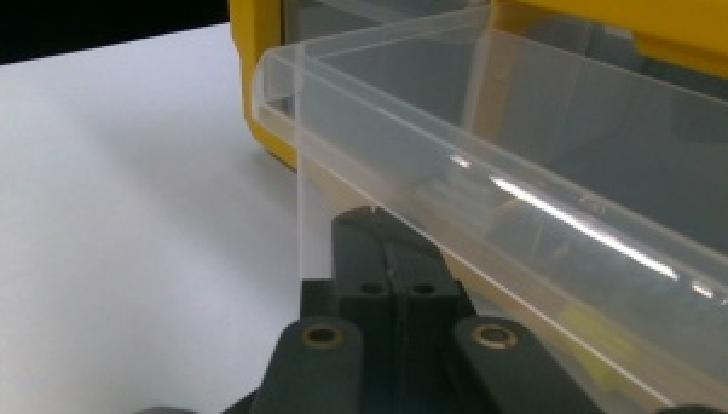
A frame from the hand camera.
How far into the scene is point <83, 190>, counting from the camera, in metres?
~0.245 m

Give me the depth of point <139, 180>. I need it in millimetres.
~256 mm

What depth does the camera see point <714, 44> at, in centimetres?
~12.0 cm

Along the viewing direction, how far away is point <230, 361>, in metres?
~0.171 m

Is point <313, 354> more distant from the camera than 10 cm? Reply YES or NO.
NO

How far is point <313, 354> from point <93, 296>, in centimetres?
~15.8 cm

